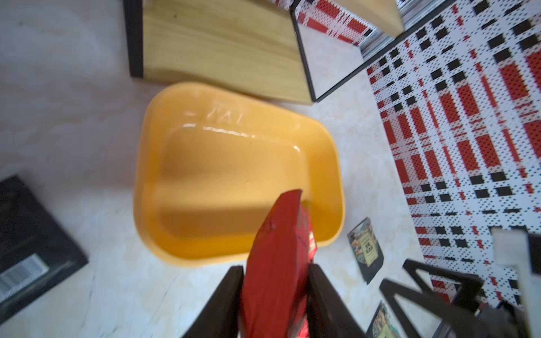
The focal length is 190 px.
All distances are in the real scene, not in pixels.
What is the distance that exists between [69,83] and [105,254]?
0.532ft

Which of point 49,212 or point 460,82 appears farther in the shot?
point 460,82

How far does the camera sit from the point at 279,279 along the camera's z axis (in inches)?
2.85

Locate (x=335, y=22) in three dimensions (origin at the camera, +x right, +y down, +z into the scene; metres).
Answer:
(0.161, -0.345, 0.481)

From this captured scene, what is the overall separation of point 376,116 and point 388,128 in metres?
0.096

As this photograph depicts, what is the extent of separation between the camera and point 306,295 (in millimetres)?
81

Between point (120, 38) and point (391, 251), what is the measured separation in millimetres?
572

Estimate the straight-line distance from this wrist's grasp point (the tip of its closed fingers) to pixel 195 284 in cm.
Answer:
15.8

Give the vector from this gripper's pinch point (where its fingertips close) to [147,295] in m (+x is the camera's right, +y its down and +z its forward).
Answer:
(-0.123, 0.067, 0.090)

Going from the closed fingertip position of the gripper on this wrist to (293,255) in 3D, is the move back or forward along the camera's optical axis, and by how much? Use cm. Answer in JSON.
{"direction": "back", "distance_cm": 1.8}

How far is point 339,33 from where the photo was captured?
51.2cm

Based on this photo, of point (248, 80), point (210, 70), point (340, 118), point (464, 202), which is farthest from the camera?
point (464, 202)

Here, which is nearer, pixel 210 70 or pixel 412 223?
pixel 210 70

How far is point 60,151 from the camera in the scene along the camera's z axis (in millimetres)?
174

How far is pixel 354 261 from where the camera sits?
348mm

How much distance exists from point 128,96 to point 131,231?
0.138m

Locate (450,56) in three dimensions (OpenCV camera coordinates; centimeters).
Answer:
(42.4, -24.7, 45.0)

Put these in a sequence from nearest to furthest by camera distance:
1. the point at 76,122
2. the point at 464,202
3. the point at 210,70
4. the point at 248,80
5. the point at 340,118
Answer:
the point at 76,122, the point at 210,70, the point at 248,80, the point at 340,118, the point at 464,202

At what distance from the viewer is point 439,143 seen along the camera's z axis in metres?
0.483

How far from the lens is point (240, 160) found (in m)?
0.268

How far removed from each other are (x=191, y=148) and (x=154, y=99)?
0.076m

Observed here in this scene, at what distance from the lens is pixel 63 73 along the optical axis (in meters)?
0.188

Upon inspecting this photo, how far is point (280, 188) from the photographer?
0.294 meters

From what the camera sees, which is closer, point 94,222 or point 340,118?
point 94,222

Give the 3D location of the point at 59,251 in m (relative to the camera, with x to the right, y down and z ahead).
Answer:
(-0.178, 0.066, 0.158)

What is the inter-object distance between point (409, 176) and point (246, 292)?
0.625 meters

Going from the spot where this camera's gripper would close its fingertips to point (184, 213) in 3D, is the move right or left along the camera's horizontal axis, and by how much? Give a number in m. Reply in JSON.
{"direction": "left", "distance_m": 0.100}
